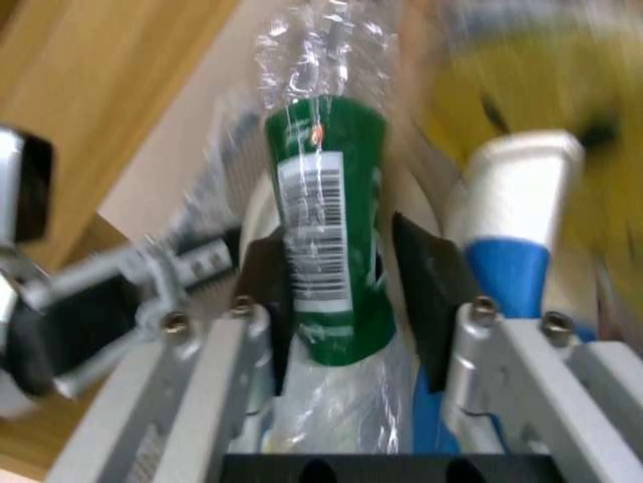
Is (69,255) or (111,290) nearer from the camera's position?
(111,290)

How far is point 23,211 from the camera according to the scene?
14.0 centimetres

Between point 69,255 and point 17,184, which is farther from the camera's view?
point 69,255

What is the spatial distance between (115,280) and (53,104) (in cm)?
16.9

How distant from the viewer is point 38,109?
9.19 inches

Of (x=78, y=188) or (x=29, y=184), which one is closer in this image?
(x=29, y=184)

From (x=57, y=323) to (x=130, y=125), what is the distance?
16.5 cm

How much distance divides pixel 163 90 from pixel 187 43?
1.30 inches

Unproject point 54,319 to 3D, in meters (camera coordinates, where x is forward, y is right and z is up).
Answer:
(0.121, -0.101, -0.023)

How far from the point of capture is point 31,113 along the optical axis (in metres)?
0.23

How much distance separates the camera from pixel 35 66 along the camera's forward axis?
0.23 m

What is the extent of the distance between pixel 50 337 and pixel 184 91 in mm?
174

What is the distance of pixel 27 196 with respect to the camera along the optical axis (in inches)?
5.55

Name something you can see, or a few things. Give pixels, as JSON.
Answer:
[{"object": "blue-white carton", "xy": [522, 222]}, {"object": "small clear bottle", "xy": [328, 222]}]

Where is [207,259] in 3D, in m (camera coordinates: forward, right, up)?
(0.164, -0.058, -0.008)

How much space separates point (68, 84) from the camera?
9.14 inches

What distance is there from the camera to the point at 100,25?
0.22m

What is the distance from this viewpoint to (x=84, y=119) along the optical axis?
0.24 metres
